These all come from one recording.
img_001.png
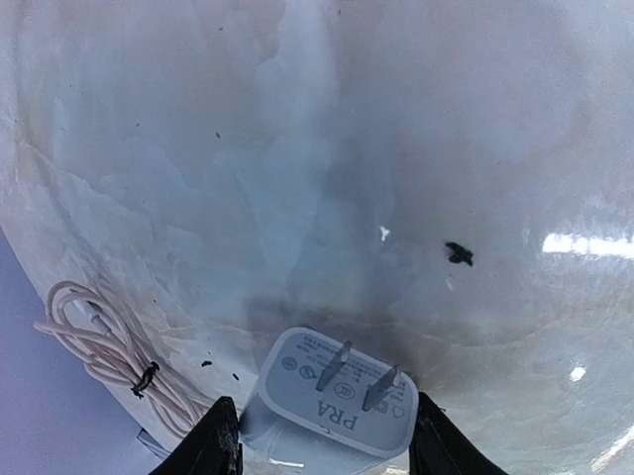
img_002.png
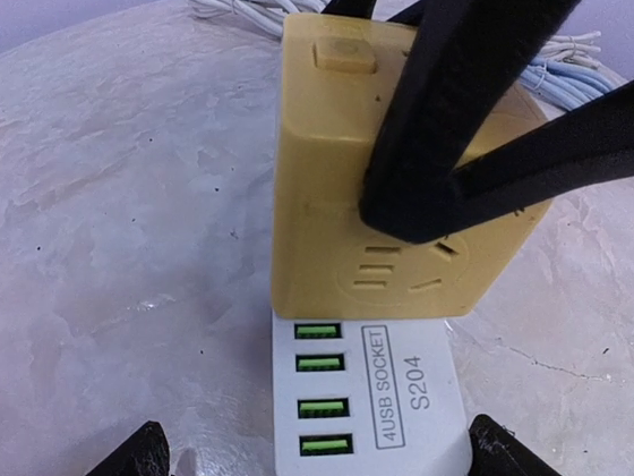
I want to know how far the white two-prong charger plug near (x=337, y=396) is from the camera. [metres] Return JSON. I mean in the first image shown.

{"estimate_m": 0.08}

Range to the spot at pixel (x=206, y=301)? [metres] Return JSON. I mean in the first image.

{"estimate_m": 0.10}

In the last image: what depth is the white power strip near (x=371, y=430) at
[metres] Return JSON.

{"estimate_m": 0.09}

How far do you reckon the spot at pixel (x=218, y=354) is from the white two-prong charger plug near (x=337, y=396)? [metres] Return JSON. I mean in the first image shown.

{"estimate_m": 0.06}

